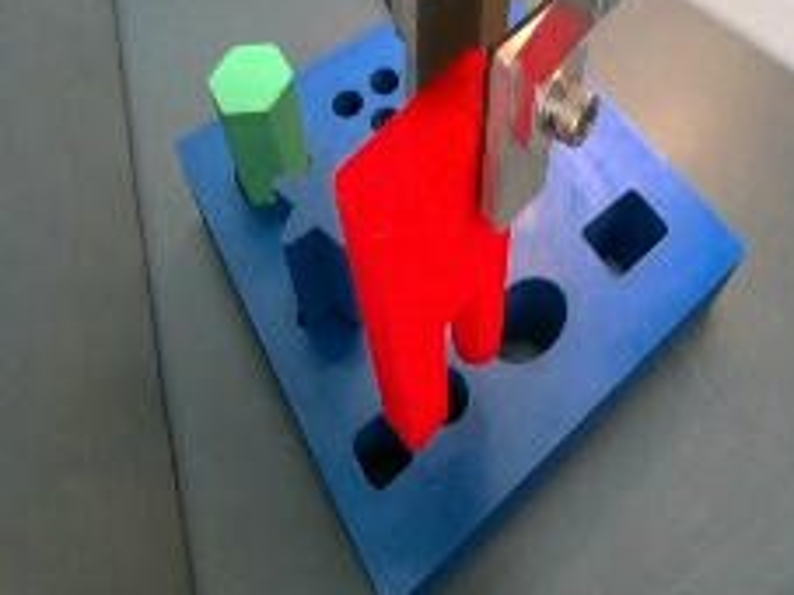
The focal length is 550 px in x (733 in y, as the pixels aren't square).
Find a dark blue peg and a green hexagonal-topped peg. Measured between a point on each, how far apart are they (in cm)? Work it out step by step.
Dark blue peg: at (323, 274), depth ≈ 25.1 cm
Green hexagonal-topped peg: at (250, 117), depth ≈ 25.8 cm
Difference across the image ≈ 6.7 cm
Depth difference = 25.8 − 25.1 = 0.7 cm
Straight-line distance = √(difference across the image² + depth difference²) = √(6.7² + 0.7²) = 6.7 cm
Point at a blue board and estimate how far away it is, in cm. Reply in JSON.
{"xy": [648, 309], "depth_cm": 27.4}
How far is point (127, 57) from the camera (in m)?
0.418
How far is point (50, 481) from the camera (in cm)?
23.2
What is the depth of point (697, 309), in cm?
29.7
